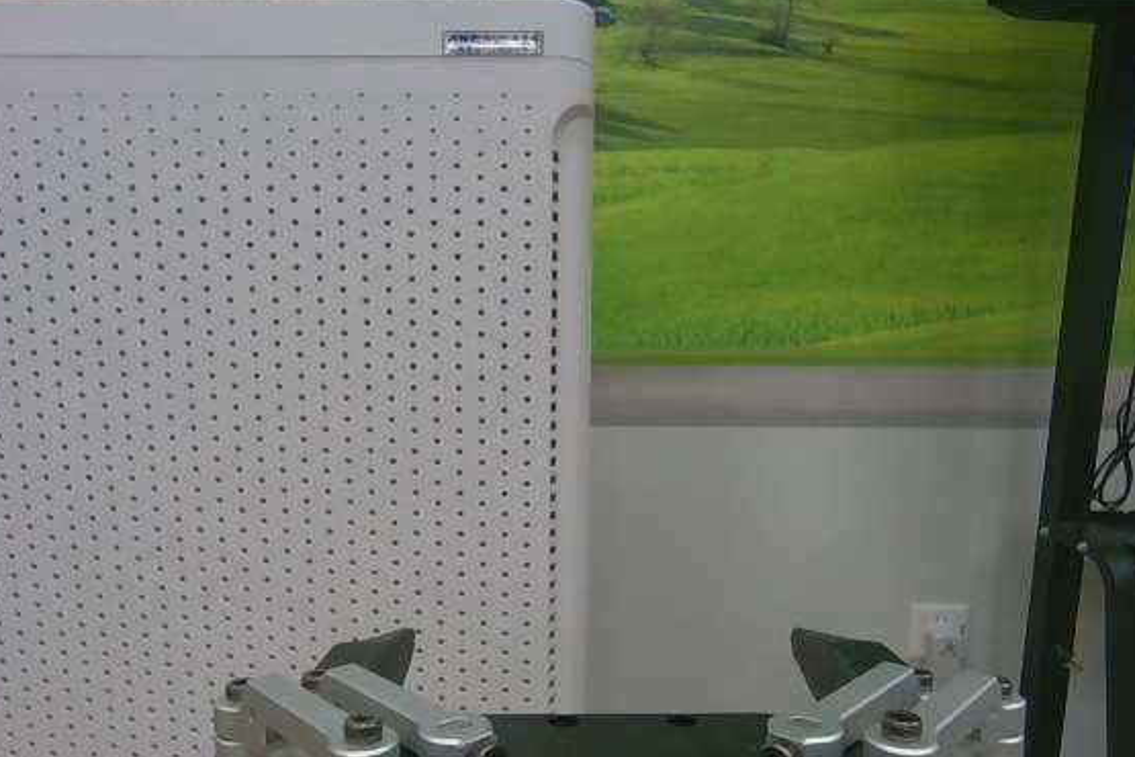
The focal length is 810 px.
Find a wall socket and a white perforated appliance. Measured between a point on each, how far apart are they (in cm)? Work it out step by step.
Wall socket: at (939, 622), depth ≈ 115.2 cm
White perforated appliance: at (248, 258), depth ≈ 58.5 cm
Offset across the image ≈ 85.7 cm
Depth offset = 115.2 - 58.5 = 56.7 cm
Distance = √(offset across the image² + depth offset²) = √(85.7² + 56.7²) = 102.8 cm
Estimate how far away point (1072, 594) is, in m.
1.00
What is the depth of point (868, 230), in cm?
107.2
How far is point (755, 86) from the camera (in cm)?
104.4
